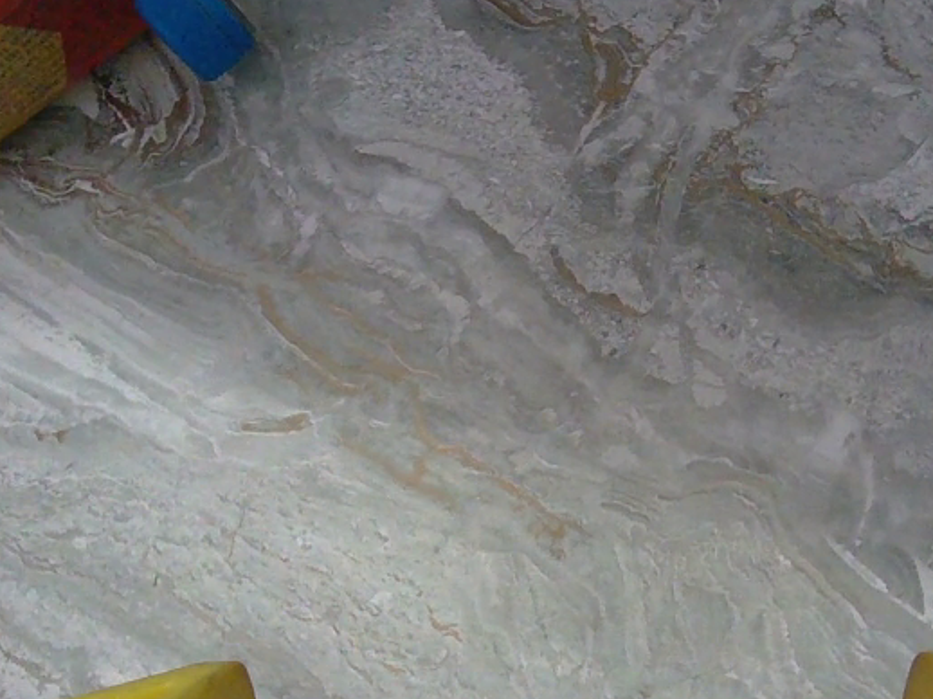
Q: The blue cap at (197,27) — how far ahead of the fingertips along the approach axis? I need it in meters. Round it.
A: 0.18 metres
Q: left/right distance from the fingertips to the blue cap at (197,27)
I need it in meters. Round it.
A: 0.12 metres left
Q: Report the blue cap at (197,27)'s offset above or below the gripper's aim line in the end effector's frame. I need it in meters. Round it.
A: 0.09 metres up
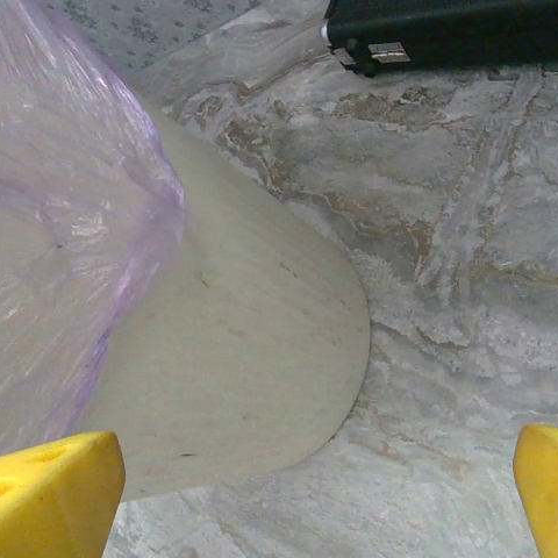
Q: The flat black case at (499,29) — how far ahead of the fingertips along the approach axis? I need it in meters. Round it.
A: 0.29 metres
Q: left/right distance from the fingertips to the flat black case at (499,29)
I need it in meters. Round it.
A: 0.13 metres right
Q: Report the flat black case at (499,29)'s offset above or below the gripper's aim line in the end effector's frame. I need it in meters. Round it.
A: 0.10 metres up
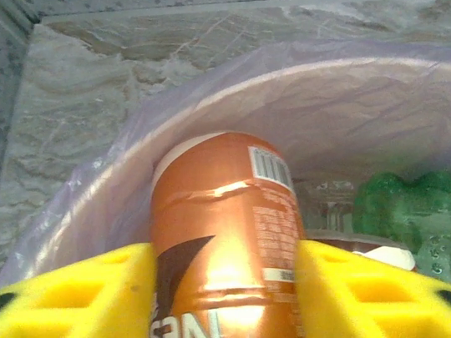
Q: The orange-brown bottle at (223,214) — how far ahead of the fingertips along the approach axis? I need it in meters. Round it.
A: 0.02 metres
